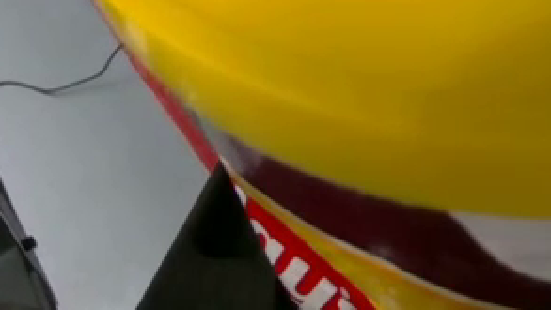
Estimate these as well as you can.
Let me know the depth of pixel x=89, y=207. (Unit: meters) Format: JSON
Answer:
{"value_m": 1.36}
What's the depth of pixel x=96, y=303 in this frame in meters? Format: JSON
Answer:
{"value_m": 1.28}
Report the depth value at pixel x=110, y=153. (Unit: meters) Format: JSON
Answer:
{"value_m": 1.40}
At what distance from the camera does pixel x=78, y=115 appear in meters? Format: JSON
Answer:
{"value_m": 1.46}
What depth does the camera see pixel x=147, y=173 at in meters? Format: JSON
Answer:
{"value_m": 1.36}
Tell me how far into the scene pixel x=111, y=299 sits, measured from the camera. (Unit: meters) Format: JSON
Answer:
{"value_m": 1.27}
